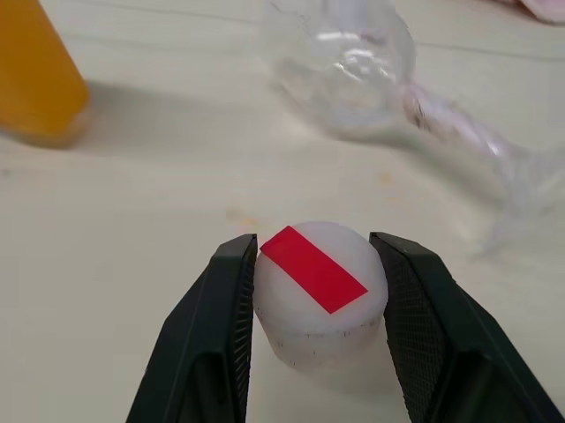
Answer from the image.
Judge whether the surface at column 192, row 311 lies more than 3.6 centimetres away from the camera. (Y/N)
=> Y
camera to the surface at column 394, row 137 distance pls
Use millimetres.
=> 214
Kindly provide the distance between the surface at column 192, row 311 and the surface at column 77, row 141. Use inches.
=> 7.7
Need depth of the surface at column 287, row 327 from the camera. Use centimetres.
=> 7.8
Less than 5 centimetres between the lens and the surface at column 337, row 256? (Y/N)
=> N
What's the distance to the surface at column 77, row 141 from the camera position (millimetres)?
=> 216
